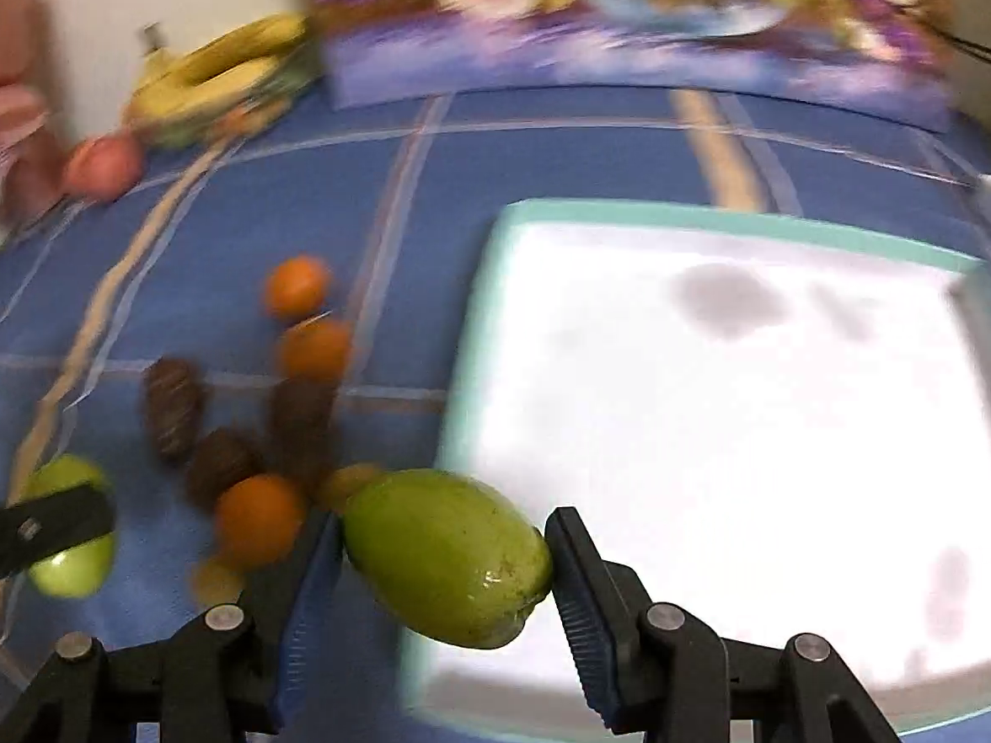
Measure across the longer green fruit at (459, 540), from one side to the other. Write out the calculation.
True size ≈ 3.3 cm
Opposite edges: (391, 609), (503, 497)
Size in pixels = √((503 - 391)² + (609 - 497)²) = 158 px
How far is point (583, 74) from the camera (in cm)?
34.5
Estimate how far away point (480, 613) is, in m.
0.090
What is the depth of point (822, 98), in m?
0.290
